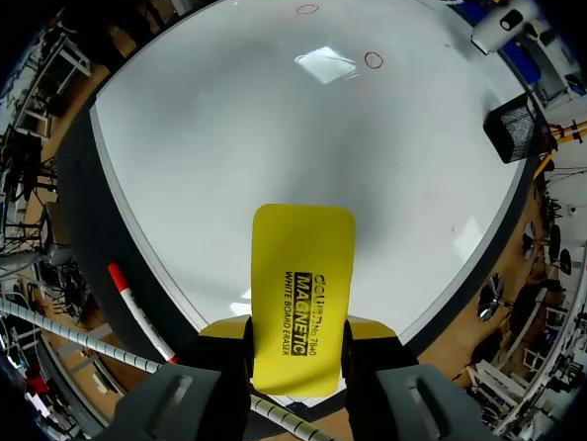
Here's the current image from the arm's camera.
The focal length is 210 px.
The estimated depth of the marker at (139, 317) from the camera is 17.6 centimetres.
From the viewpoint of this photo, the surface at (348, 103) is 18.7 centimetres away.
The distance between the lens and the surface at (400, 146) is 18.6 centimetres.
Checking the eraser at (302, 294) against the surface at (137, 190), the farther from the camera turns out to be the surface at (137, 190).
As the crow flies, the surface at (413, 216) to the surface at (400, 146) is 7.2 centimetres.
